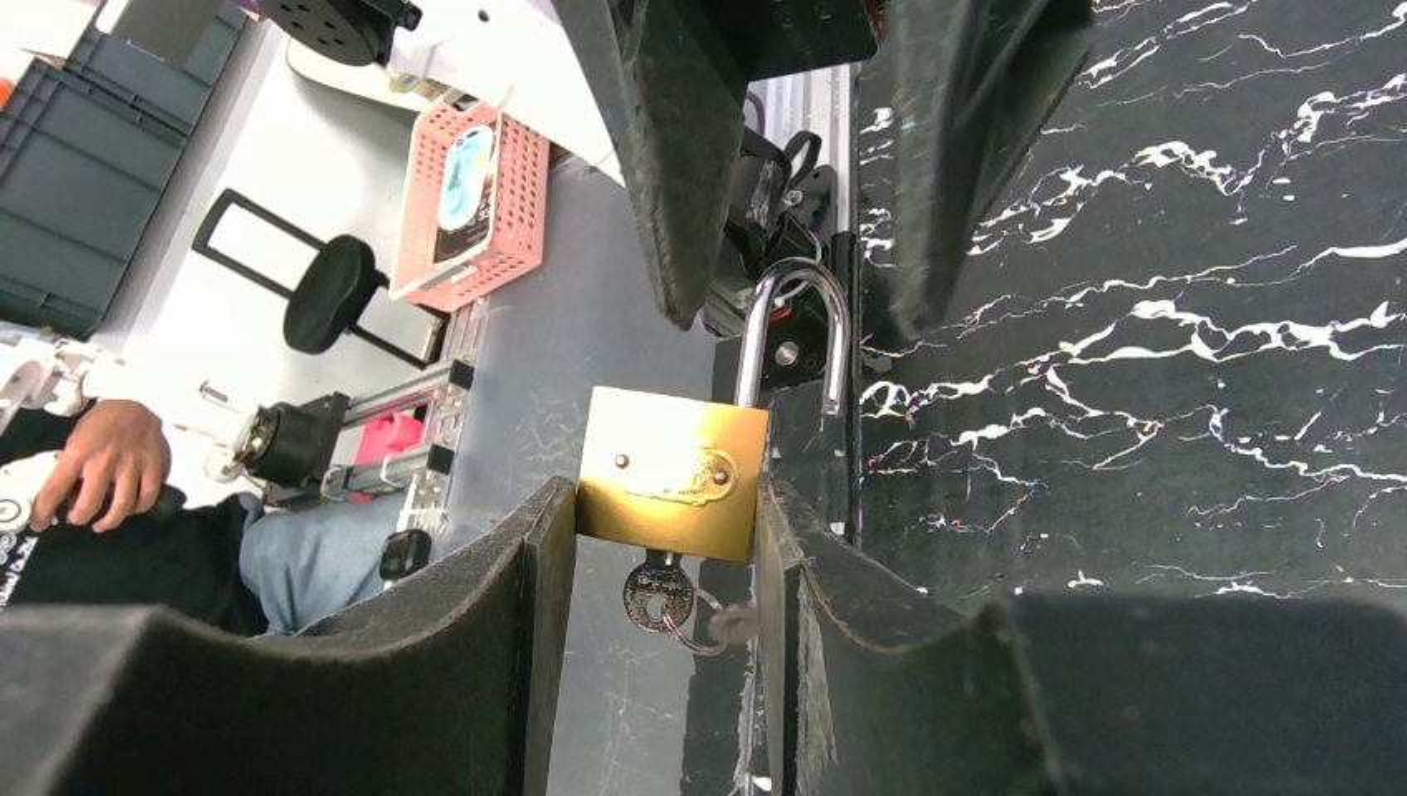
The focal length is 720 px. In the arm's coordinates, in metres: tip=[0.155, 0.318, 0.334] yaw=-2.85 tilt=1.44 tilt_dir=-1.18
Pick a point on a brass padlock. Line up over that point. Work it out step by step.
Brass padlock: pixel (676, 448)
Where the gripper would land: (666, 490)
Offset right in the image ≈ 0.007 m
Offset up in the image ≈ 0.004 m
Image right, in the arm's axes = (cos(yaw), sin(yaw)) = (cos(-2.85), sin(-2.85)) = (-0.958, -0.287)
Image up, in the arm's axes = (-sin(yaw), cos(yaw)) = (0.287, -0.958)
Move = offset right × image right + offset up × image up = 0.007 × (-0.958, -0.287) + 0.004 × (0.287, -0.958) = (-0.006, -0.006) m
Target = tip + move = (0.155, 0.318) + (-0.006, -0.006) = (0.149, 0.312) m
Length of the move = √((-0.006)² + (-0.006)²) = 0.008 m
Lined up to begin with (within 0.02 m)? 0.008 < 0.02, so yes
